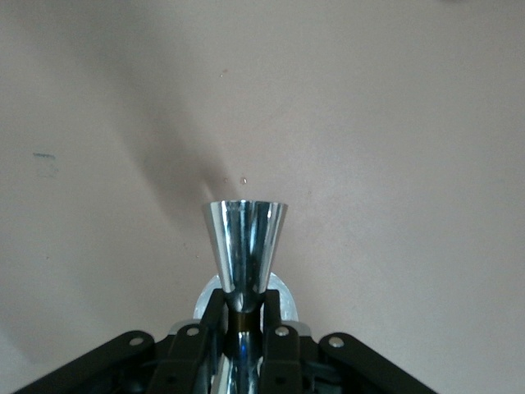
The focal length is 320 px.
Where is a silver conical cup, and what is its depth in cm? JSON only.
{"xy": [243, 227], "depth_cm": 13.1}
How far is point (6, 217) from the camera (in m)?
0.334
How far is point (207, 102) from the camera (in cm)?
30.7
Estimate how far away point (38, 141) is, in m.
0.307
